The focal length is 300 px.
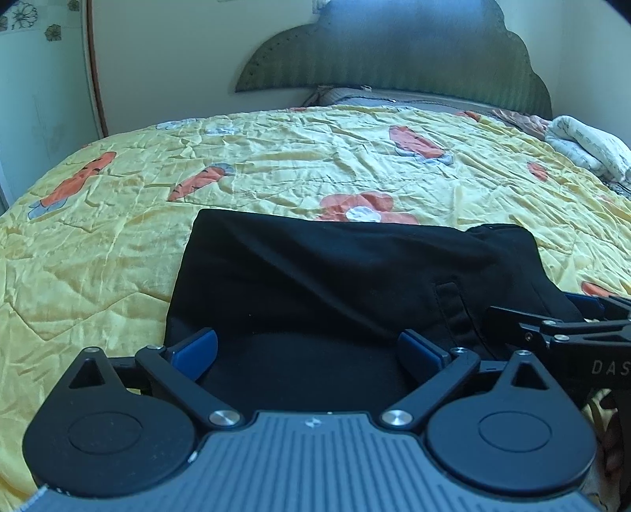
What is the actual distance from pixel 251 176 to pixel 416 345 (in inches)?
11.28

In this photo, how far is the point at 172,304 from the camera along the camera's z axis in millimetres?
164

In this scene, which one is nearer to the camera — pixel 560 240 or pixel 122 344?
pixel 122 344

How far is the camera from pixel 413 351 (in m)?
0.12

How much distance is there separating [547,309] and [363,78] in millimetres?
1424

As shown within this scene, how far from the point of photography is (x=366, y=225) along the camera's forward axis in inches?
7.50

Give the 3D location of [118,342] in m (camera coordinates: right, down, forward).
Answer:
(-0.125, 0.051, 0.155)

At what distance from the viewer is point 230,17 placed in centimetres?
95.4

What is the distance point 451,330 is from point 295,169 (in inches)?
10.66

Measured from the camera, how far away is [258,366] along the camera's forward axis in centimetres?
14.6

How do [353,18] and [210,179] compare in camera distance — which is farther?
[353,18]

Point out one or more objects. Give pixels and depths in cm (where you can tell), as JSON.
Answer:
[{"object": "yellow bedspread", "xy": [99, 256], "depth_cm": 21.7}, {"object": "green headboard", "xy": [394, 51], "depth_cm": 113.5}, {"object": "black pants", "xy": [335, 284], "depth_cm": 16.8}, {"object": "rolled white towel", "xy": [588, 146]}]

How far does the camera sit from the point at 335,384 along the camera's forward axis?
0.460 feet

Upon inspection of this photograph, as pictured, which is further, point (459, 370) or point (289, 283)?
point (289, 283)

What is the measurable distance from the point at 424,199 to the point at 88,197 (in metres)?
0.43

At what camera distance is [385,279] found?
0.17 m

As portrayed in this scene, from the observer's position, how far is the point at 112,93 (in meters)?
1.05

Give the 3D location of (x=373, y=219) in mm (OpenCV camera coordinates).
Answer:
(57, -40, 264)
